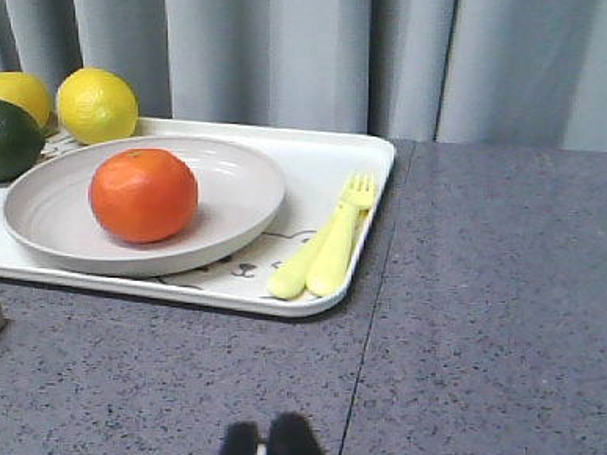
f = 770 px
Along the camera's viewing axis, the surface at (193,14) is sixty-nine centimetres out.
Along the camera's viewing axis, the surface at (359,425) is thirty-eight centimetres out.
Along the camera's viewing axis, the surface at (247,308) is forty-five centimetres out.
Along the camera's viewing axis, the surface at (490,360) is forty-two centimetres out.
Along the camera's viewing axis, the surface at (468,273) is fifty centimetres out.
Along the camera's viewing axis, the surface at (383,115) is seventy-two centimetres out.
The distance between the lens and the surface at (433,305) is forty-seven centimetres.
